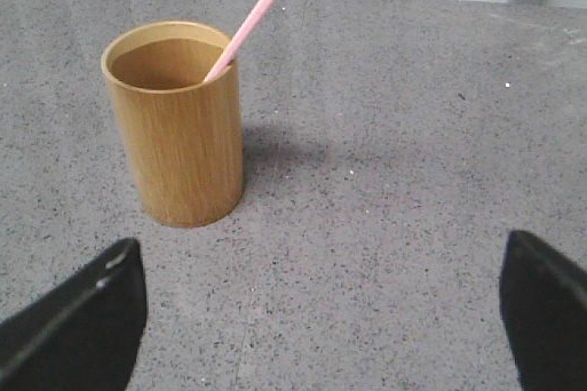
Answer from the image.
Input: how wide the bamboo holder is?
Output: about 7.6 centimetres
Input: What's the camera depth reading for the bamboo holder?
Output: about 34.4 centimetres
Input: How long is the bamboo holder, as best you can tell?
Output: about 14.7 centimetres
